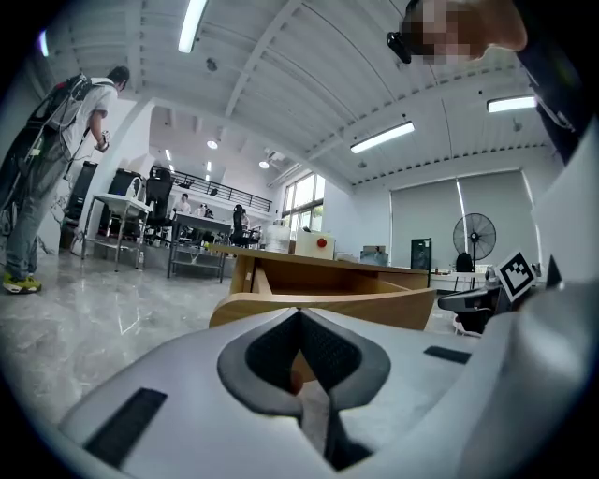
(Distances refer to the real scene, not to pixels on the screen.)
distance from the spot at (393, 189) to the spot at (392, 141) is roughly 1.45 m
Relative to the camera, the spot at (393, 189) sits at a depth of 3.37 m.
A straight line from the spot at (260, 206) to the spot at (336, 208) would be 3.49 m long.
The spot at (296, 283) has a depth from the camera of 0.44 m.
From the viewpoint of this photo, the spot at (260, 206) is 6.34 m away.
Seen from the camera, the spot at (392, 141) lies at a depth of 2.25 m.
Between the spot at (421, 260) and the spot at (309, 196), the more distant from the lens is the spot at (309, 196).
